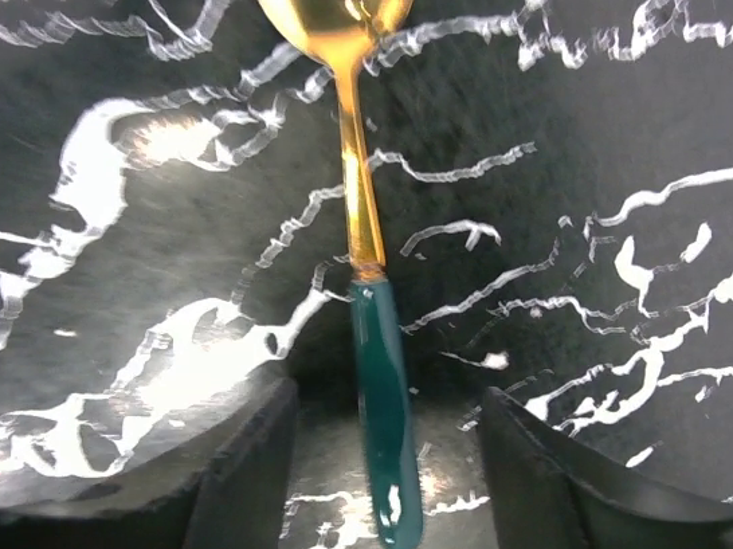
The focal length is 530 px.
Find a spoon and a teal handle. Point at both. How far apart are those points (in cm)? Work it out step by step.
Spoon: pixel (336, 32), depth ≈ 12.8 cm
Teal handle: pixel (384, 396), depth ≈ 14.6 cm
Difference in the image plane ≈ 9.2 cm
Depth difference = 14.6 - 12.8 = 1.8 cm
Straight-line distance = √(difference in the image plane² + depth difference²) = √(9.2² + 1.8²) = 9.4 cm
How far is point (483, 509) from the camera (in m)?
0.169
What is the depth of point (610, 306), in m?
0.155
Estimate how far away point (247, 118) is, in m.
0.136
